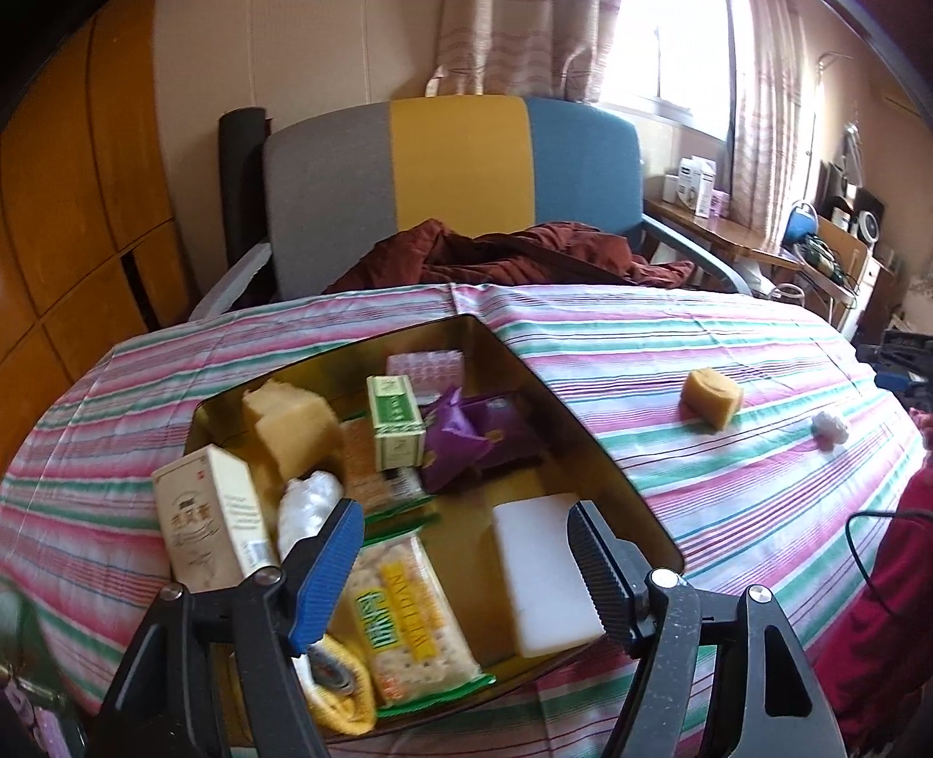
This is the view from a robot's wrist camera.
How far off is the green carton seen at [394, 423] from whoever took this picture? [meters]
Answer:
0.229 m from the camera.
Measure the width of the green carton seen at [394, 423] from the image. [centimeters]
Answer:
roughly 3.3 cm
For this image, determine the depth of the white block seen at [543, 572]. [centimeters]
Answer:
Roughly 17.6 cm.
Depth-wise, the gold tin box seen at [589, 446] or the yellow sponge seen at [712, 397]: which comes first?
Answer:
The gold tin box, it seems.
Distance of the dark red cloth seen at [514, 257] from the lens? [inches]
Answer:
22.7 in from the camera.
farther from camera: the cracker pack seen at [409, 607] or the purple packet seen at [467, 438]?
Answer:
The purple packet, I'd say.
